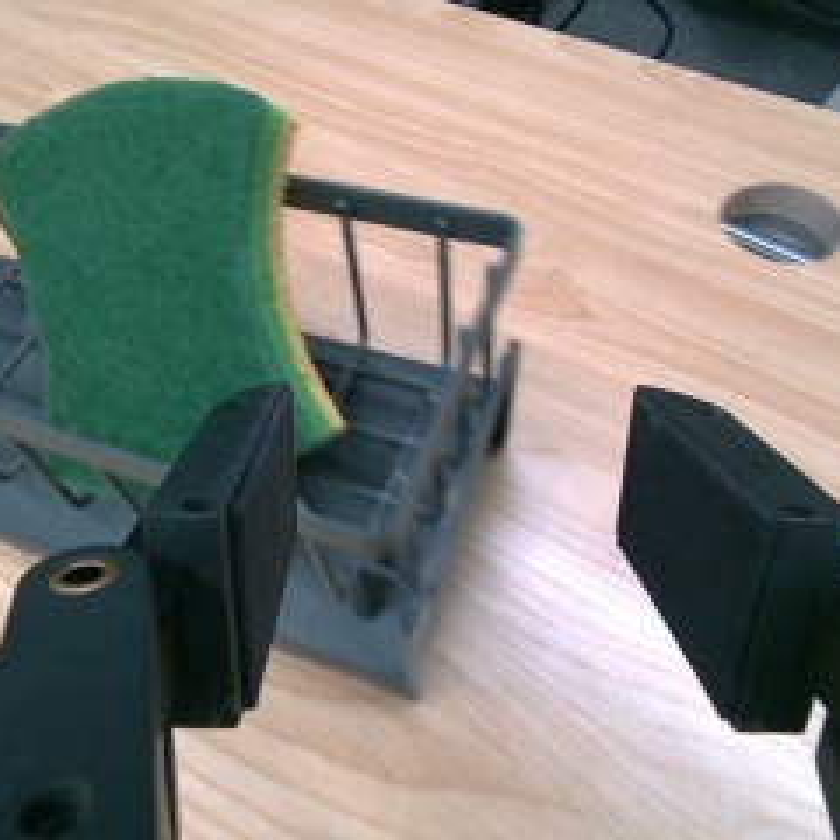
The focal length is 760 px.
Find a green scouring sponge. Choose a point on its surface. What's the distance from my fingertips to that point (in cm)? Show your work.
Where the fingertips would meet: pixel (458, 464), depth ≈ 11.2 cm
Green scouring sponge: pixel (138, 176), depth ≈ 17.9 cm
Ahead = object depth - fingertip depth = 17.9 - 11.2 = 6.7 cm
Right of the fingertips ≈ -7.0 cm
Down from the fingertips ≈ -6.4 cm
Straight-line distance = sqrt(ahead^2 + right^2 + down^2) = sqrt(6.7^2 + (-7.0)^2 + (-6.4)^2) = 11.6 cm
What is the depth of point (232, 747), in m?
0.218
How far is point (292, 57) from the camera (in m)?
0.420
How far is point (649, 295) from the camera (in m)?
0.301
